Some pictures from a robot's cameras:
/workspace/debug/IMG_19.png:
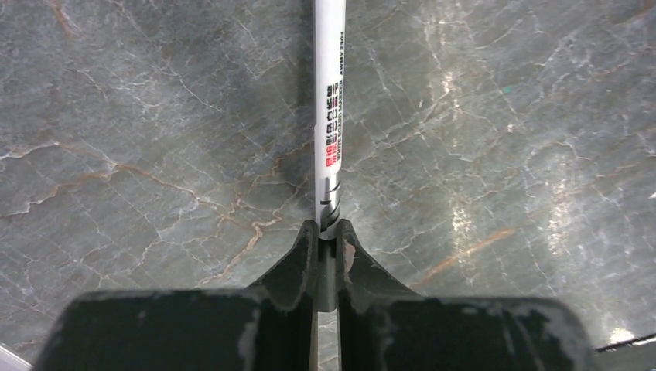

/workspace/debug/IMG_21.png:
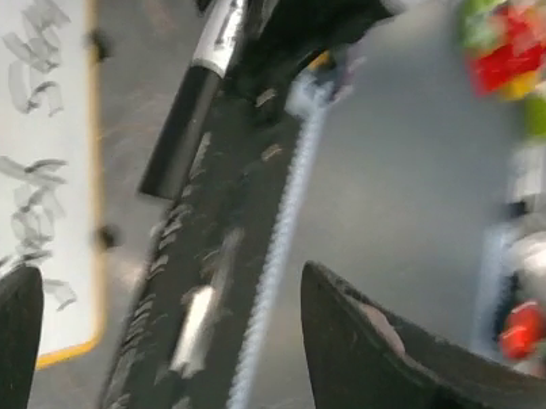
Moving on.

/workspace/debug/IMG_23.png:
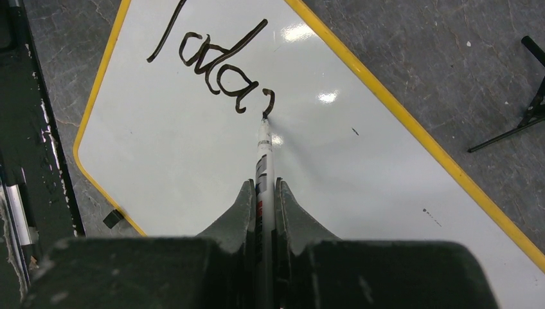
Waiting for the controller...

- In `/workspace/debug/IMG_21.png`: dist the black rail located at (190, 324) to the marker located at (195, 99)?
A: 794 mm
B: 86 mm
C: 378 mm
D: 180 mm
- C
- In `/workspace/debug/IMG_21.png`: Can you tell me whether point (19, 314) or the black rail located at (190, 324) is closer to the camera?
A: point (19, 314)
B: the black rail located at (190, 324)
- A
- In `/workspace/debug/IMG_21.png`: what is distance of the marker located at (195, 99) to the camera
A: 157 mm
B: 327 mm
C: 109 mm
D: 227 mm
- A
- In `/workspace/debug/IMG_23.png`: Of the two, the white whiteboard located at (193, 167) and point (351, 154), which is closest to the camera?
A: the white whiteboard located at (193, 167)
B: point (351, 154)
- B
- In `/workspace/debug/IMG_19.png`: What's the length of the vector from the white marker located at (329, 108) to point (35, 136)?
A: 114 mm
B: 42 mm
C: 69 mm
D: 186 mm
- A
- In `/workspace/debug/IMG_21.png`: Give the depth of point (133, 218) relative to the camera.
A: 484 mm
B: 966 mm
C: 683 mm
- A
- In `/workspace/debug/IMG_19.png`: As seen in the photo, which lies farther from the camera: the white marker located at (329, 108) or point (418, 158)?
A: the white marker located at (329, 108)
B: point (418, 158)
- B
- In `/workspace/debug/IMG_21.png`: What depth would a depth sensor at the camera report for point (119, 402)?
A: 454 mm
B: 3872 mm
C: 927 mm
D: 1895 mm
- A
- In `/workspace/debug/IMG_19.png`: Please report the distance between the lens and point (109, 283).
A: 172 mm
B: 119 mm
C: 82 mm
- A
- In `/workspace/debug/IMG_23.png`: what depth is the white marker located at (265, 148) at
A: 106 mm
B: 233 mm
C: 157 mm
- C
